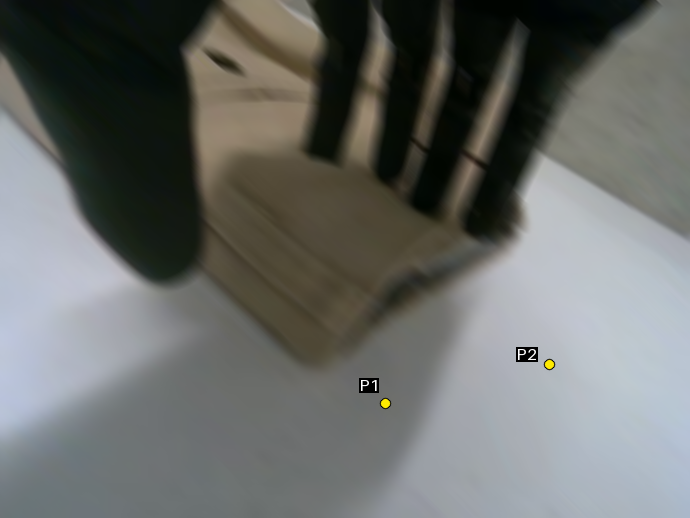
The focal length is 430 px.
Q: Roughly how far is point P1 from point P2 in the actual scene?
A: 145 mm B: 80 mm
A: B
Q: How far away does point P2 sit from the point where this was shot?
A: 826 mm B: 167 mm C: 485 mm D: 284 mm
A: B
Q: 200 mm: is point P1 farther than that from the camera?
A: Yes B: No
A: B
